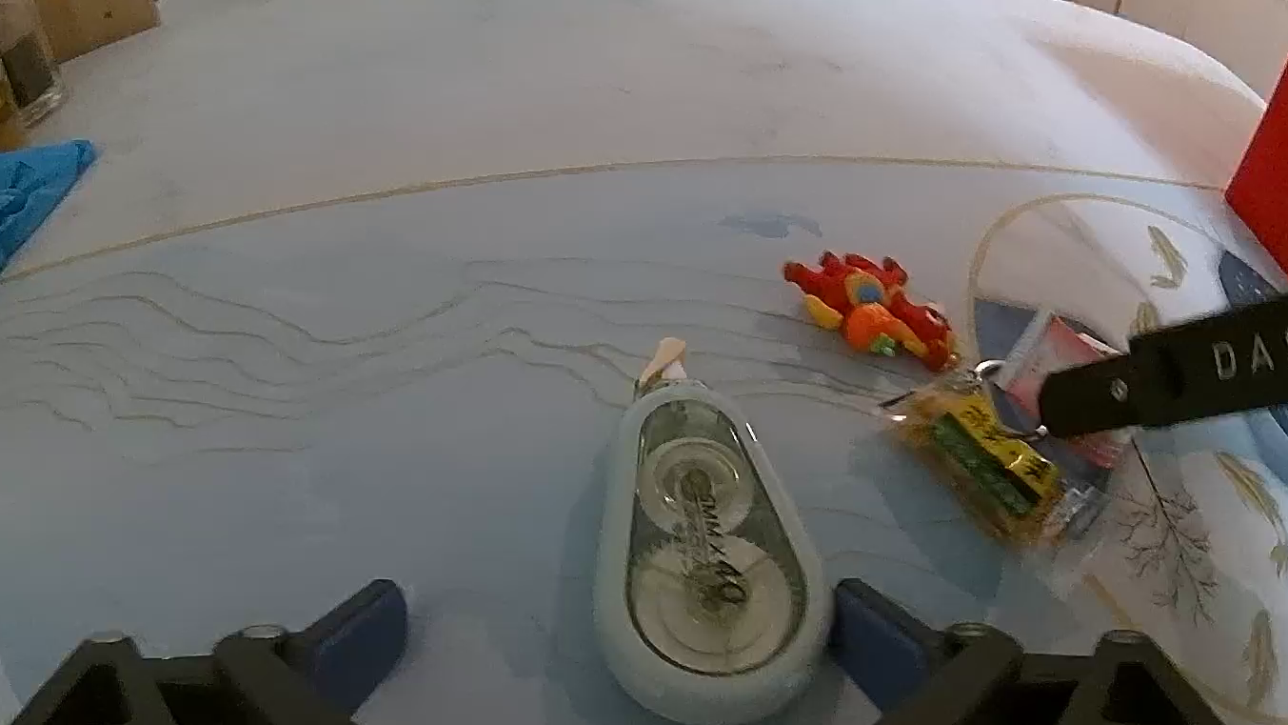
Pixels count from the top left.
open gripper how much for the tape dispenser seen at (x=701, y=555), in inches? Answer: roughly 1.8 in
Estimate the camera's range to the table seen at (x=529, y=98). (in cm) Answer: I'd estimate 28.9 cm.
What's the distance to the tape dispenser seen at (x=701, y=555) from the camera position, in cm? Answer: Roughly 14.8 cm.
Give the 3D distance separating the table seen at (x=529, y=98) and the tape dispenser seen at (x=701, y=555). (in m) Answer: About 0.227 m apart.
